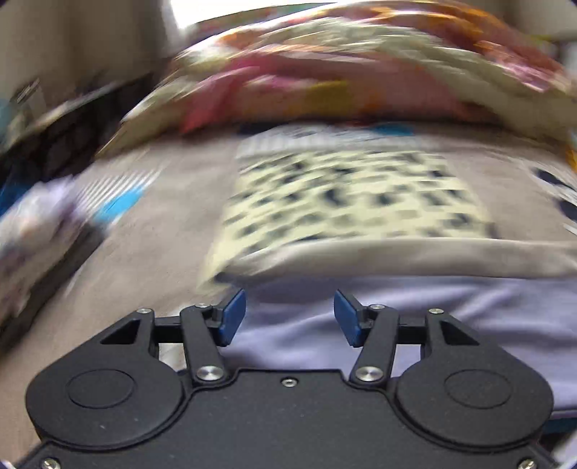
deeper of the spot at pixel (296, 160) and the spot at pixel (352, 24) = spot at pixel (352, 24)
closer to camera (the spot at pixel (379, 423) vs the spot at pixel (455, 167)) = spot at pixel (379, 423)
the spot at pixel (492, 103) depth estimate (millimetres) = 403
the spot at pixel (378, 258) depth estimate (millimetres) = 203
